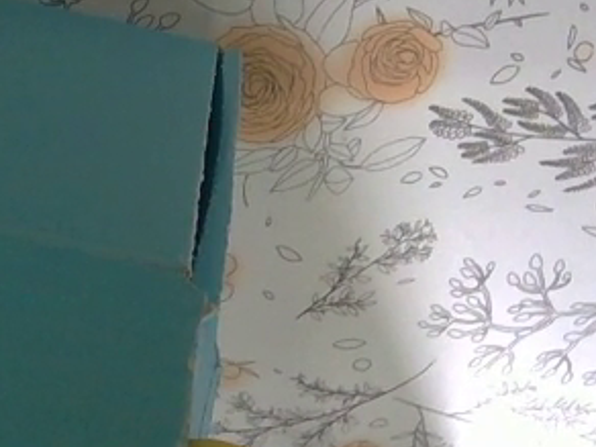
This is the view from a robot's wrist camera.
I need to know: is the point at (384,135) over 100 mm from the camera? Yes
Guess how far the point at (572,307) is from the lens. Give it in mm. 302
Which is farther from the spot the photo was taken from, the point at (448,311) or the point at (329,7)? point at (448,311)
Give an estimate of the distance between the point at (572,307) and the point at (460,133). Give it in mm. 85
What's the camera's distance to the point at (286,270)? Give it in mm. 277
